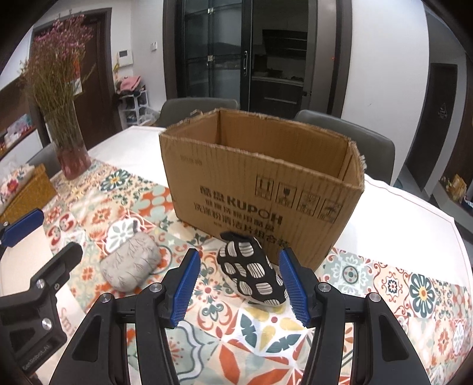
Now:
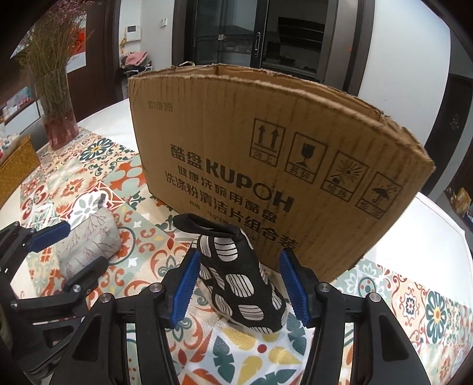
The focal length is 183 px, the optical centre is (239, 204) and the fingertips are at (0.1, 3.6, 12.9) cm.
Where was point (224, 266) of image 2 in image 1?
[246, 259]
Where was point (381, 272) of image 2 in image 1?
[362, 261]
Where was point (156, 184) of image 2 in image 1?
[185, 211]
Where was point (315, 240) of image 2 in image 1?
[299, 240]
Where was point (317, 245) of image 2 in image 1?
[301, 243]
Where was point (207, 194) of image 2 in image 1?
[228, 217]
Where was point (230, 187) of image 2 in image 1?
[243, 212]
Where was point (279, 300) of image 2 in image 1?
[281, 280]
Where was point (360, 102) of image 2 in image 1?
[332, 133]
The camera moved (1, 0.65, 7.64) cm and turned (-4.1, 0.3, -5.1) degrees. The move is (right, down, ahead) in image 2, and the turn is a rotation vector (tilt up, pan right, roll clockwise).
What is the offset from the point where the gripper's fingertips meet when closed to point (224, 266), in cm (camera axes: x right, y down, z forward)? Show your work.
Match in image 1: (246, 259)
Lens distortion: too large to triangulate
Depth by eye: about 10.1 cm
Right of the camera: about -0.8 cm
Down from the camera: about 3.6 cm
Offset = (right, down, depth) - fingertips = (-0.8, 3.6, 10.1) - (0.1, 3.6, 12.9) = (-0.9, 0.0, -2.8) cm
If I closed now, would that point be between the fingertips? maybe
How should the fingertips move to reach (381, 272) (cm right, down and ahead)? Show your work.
Match in image 1: (362, 261)
Lens distortion: too large to triangulate
Depth by eye: about 16.7 cm
Right of the camera: about 18.0 cm
Down from the camera: about 8.6 cm
Offset = (right, down, depth) - fingertips = (18.0, 8.6, 16.7) - (0.1, 3.6, 12.9) = (17.9, 5.0, 3.8) cm
If I closed now, would that point be between the fingertips? no
